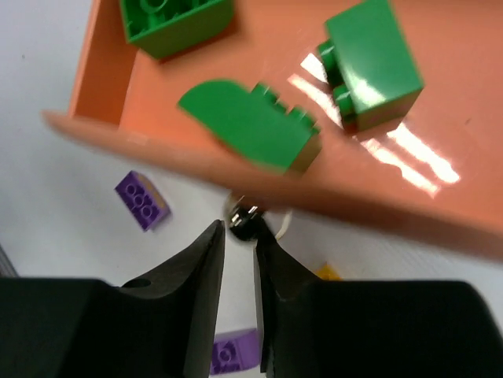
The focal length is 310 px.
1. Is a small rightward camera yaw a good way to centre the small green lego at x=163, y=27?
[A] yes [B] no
[B] no
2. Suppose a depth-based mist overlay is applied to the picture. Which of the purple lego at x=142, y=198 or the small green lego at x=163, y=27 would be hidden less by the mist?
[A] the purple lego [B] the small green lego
[B] the small green lego
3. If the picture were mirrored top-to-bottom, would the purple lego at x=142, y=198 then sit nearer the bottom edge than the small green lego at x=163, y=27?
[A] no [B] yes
[A] no
